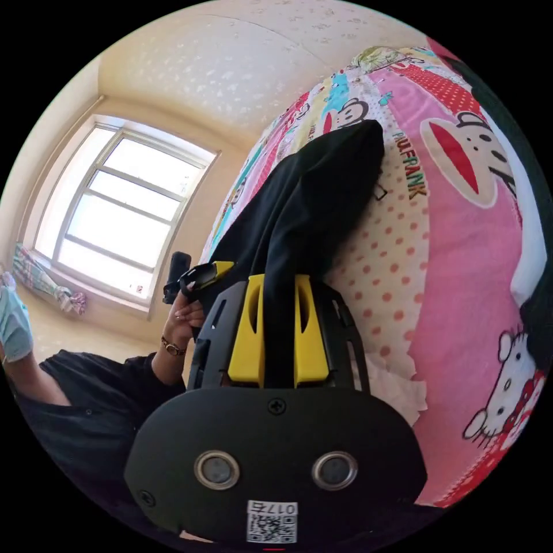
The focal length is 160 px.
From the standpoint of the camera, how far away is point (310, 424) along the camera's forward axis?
39 millimetres

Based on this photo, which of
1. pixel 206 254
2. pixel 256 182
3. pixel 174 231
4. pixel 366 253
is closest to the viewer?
pixel 366 253

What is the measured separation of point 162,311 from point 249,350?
1534 millimetres

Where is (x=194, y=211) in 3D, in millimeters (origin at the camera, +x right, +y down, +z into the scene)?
(-707, -622, 1230)

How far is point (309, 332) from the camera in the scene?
2.99 inches

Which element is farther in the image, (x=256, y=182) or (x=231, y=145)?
(x=231, y=145)

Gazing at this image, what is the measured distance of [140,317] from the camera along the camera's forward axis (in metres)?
1.10

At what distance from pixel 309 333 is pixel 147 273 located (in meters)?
1.67

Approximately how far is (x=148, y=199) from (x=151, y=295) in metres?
0.92

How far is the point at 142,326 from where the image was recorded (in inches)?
43.90

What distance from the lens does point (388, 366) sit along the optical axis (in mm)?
91

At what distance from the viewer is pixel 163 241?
1277mm

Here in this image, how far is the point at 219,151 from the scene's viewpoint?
1213mm

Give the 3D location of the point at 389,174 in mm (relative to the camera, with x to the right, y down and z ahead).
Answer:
(142, -135, 143)

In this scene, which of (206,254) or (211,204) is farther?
(211,204)

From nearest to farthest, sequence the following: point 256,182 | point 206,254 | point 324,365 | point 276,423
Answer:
point 276,423 < point 324,365 < point 256,182 < point 206,254

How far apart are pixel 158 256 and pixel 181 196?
2.089 feet

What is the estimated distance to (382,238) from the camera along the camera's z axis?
0.13 m

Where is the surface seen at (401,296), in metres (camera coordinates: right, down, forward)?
(0.097, 0.010, 0.101)

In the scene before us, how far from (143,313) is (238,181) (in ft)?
4.32

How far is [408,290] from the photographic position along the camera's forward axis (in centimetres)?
9.9

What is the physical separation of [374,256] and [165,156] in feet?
6.66
